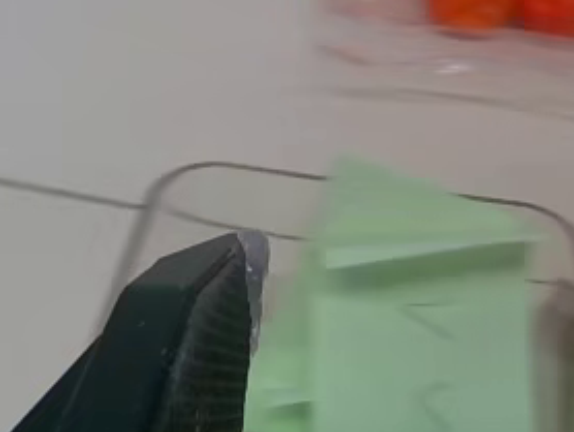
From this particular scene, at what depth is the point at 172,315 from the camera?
0.077 meters

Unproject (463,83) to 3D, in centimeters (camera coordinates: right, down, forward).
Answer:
(7.0, -5.2, 31.6)

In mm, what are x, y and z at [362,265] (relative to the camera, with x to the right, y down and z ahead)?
(17, 11, 179)

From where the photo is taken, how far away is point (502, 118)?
30.2 cm

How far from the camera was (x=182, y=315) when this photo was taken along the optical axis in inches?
3.02

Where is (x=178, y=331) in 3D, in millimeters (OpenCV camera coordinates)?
(-9, 10, 75)

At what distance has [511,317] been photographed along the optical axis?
0.561 feet

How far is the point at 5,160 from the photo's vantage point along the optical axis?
271mm

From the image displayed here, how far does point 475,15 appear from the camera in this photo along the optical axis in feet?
1.091

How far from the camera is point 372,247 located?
0.597ft

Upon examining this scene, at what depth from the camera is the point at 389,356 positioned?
16.8 cm

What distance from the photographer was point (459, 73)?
32.0 centimetres

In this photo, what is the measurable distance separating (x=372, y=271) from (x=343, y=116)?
128mm
